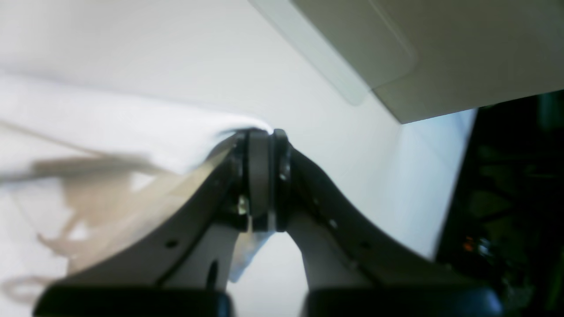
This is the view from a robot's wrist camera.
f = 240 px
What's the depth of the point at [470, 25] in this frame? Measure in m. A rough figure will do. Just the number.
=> 0.27
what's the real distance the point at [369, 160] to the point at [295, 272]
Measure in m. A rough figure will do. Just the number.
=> 0.22
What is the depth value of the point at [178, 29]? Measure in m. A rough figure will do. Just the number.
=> 0.30
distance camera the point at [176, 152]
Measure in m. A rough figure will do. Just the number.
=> 0.28
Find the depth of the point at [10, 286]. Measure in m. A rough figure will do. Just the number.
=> 0.21
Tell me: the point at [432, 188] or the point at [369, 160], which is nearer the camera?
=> point at [369, 160]
